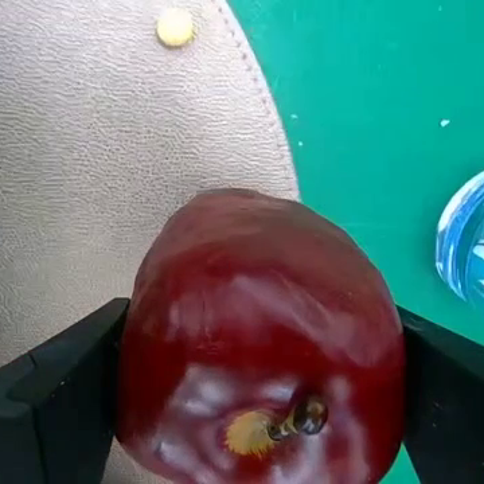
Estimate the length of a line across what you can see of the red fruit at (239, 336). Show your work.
Physical size ≈ 5.2 cm
Endpoints: (123, 334), (402, 341)
Apparent size = √((402 - 123)² + (341 - 334)²) = 279 px
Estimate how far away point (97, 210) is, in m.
0.15
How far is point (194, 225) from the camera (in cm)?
9.5
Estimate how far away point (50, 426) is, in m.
0.07
